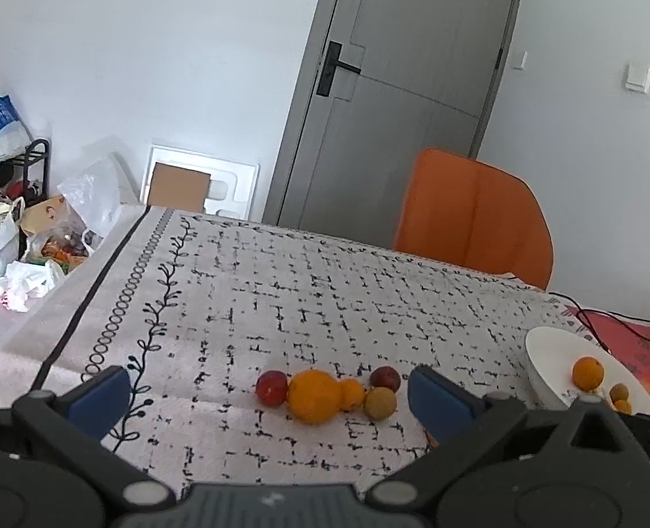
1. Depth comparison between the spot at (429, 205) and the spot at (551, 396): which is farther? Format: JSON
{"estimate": "spot at (429, 205)"}
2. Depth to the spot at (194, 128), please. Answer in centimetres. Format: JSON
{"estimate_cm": 165}
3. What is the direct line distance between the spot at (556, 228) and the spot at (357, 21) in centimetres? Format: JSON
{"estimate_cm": 112}
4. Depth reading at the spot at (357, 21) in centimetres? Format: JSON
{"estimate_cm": 156}
